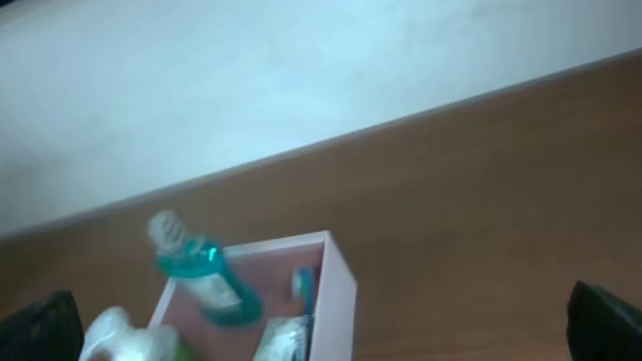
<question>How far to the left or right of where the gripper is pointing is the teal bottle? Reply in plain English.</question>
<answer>To be in line with the teal bottle, the fingertips should slide 12.3 cm left.</answer>
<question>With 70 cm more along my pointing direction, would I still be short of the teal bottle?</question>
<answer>no</answer>
